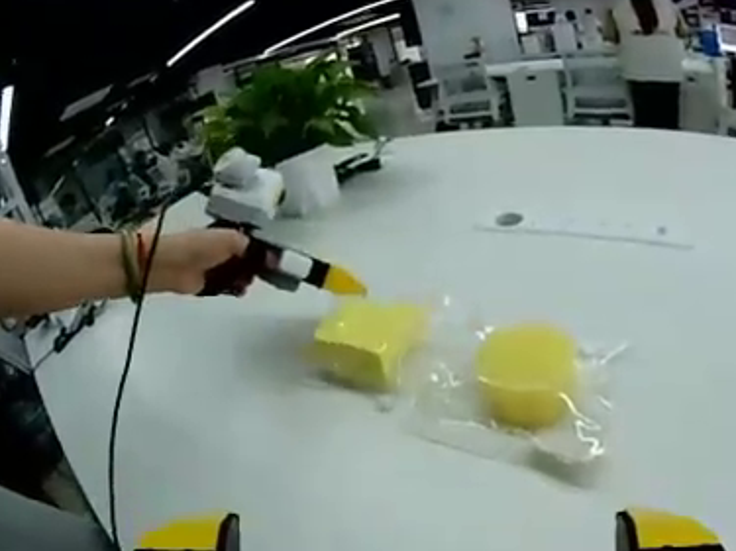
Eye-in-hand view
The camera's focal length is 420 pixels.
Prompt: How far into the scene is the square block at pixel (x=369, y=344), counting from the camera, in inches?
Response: roughly 13.8 in

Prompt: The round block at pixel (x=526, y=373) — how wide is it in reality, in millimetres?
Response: roughly 72 mm

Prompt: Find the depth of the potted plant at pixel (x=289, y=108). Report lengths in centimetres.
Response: roughly 64.5 cm

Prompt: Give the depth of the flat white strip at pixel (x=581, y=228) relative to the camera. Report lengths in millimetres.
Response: roughly 501 mm

